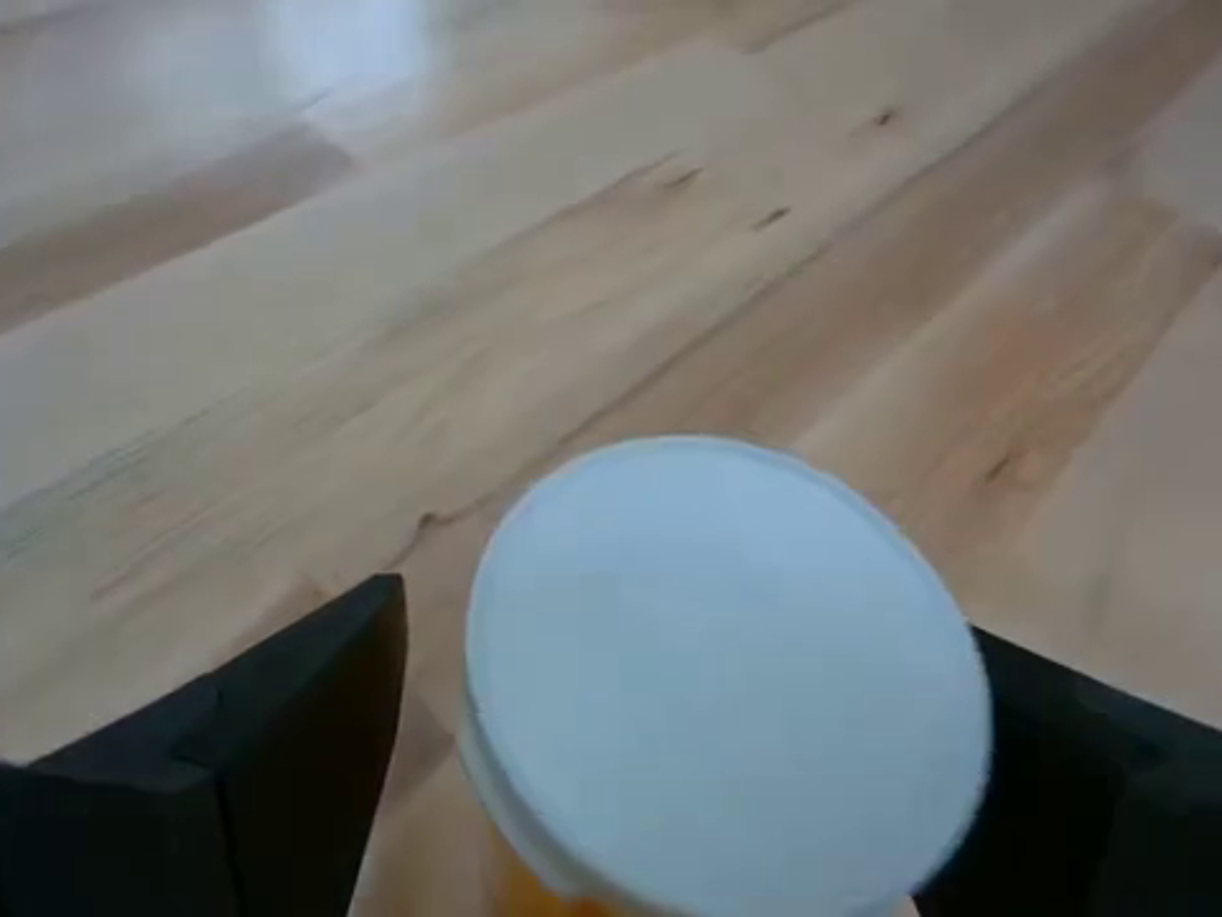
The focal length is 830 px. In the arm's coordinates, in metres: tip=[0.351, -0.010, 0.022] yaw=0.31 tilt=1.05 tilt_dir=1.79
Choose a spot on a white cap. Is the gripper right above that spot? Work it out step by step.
White cap: pixel (724, 668)
Spot straight below the gripper: (619, 610)
Error right in the image ≈ 0.001 m
Error up in the image ≈ -0.024 m
Image right, in the arm's axes = (cos(yaw), sin(yaw)) = (cos(0.31), sin(0.31)) = (0.952, 0.305)
Image up, in the arm's axes = (-sin(yaw), cos(yaw)) = (-0.305, 0.952)
Move = error right × image right + error up × image up = 0.001 × (0.952, 0.305) + (-0.024) × (-0.305, 0.952) = (0.008, -0.023) m
Target = tip + move = (0.351, -0.010) + (0.008, -0.023) = (0.359, -0.033) m
Length of the move = √(0.008² + (-0.023)²) = 0.024 m
Lined up (within 0.02 m)? 0.024 ≥ 0.02, so no
